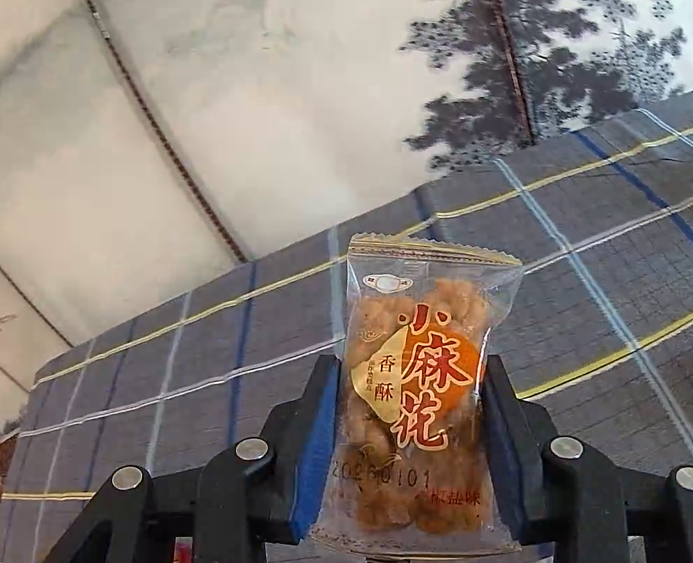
For my depth test, please say which of pixel (336, 49) and pixel (584, 243) is the farther object.
a. pixel (336, 49)
b. pixel (584, 243)
Answer: a
How far is pixel (154, 31) from where the picture was taken?
a. 92.7 cm
b. 46.1 cm
c. 32.5 cm
d. 65.4 cm
Answer: b
depth from camera for pixel (405, 63)
a. 51.1 cm
b. 93.9 cm
Answer: a
